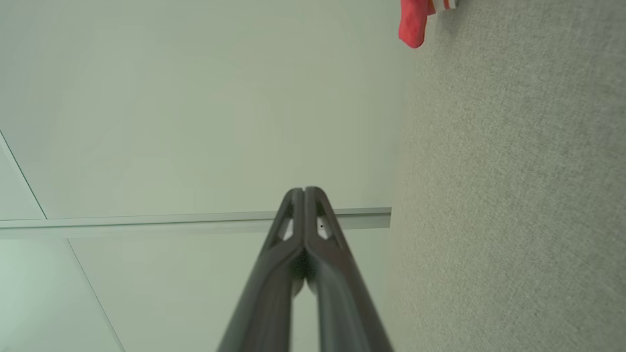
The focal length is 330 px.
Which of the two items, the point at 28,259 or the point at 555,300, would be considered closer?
the point at 555,300

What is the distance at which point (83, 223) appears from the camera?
60.9cm

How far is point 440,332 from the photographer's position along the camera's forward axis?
0.27 metres

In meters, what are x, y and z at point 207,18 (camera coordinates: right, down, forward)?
(-0.148, -0.223, 0.454)

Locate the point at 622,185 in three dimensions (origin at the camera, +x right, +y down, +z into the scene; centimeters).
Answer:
(11.3, 0.4, 12.2)

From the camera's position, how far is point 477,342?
0.732ft

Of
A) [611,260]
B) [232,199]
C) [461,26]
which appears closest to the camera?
[611,260]

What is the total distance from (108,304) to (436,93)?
0.80 metres

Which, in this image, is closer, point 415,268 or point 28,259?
point 415,268

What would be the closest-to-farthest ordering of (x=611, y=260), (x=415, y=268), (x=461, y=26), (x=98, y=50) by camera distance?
(x=611, y=260) → (x=461, y=26) → (x=415, y=268) → (x=98, y=50)

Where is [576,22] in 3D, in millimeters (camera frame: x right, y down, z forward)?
(104, -61, 131)

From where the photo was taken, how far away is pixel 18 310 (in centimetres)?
67.5

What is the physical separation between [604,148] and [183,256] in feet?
2.19

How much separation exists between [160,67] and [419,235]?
42.4cm

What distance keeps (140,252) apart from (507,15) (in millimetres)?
693

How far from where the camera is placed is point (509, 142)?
0.18m

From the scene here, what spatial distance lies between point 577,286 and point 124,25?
552mm

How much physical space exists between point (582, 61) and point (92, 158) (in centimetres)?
61.2

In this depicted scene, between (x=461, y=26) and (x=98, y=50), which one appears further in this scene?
(x=98, y=50)

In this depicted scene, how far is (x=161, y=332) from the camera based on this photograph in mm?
762

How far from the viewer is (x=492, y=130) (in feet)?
0.62

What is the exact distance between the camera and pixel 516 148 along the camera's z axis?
17.2 cm
